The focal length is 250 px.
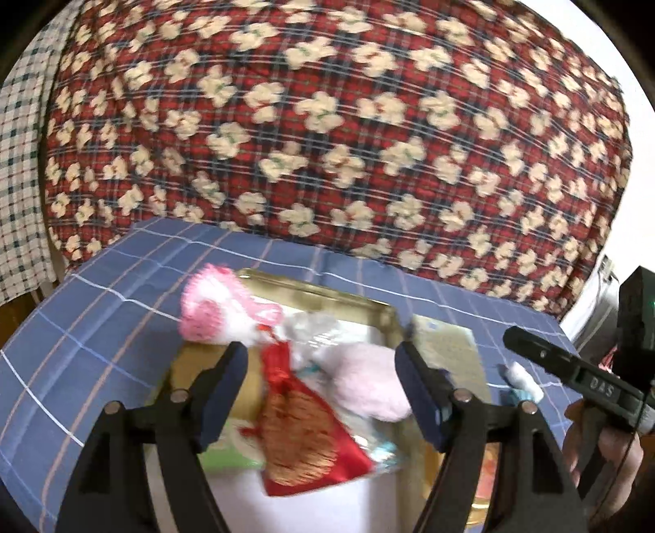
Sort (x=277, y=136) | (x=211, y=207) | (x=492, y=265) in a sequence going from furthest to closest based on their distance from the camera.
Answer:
1. (x=492, y=265)
2. (x=211, y=207)
3. (x=277, y=136)

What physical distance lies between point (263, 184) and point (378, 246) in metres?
0.249

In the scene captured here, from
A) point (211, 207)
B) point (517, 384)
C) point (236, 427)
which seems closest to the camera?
point (236, 427)

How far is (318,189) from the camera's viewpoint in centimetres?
41.5

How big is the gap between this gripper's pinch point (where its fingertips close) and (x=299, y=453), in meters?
0.070

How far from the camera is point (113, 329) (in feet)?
0.682

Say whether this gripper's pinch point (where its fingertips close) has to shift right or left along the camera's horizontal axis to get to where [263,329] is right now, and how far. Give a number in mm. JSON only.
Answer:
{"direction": "left", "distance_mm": 45}

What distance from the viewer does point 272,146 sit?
371mm

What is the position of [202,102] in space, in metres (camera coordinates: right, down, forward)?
(-0.206, -0.310, 0.319)

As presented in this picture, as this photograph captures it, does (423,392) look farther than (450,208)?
No

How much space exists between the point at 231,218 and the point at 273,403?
16.11 inches

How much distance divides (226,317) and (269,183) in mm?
310

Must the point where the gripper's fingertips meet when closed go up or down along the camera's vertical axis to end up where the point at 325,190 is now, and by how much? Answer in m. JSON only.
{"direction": "up", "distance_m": 0.191}

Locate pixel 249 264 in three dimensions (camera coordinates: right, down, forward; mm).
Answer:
(-115, -26, 394)

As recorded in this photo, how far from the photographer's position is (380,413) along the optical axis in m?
0.163

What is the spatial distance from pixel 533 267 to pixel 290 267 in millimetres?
618

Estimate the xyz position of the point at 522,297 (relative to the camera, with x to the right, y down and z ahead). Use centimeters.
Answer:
(57.2, 4.7, 53.4)

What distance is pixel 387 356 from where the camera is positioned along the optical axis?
201mm

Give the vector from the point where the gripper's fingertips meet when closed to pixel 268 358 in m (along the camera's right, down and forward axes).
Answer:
(-0.037, 0.021, 0.041)

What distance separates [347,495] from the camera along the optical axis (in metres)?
0.137

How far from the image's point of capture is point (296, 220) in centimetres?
45.6

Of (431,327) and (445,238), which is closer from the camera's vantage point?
(431,327)

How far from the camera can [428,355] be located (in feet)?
0.760

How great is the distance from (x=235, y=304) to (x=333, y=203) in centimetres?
30.3

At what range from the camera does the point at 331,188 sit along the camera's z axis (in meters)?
0.413

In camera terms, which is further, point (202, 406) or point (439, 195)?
point (439, 195)

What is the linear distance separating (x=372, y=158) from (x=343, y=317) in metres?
0.264
